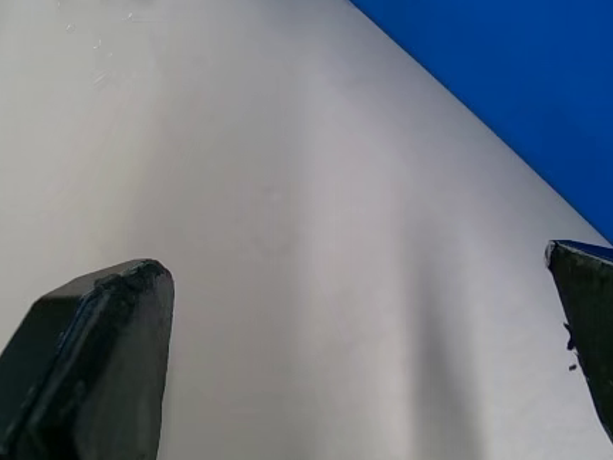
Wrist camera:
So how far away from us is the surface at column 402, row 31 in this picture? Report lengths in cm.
Depth: 20 cm.
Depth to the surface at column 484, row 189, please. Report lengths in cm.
It's roughly 18 cm from the lens.
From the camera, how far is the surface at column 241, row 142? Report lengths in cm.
Approximately 20 cm.
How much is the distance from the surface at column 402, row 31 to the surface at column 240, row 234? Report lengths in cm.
Somewhere around 9 cm.
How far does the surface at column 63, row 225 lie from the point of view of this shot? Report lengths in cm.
I'd say 19 cm.
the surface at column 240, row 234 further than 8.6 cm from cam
Yes
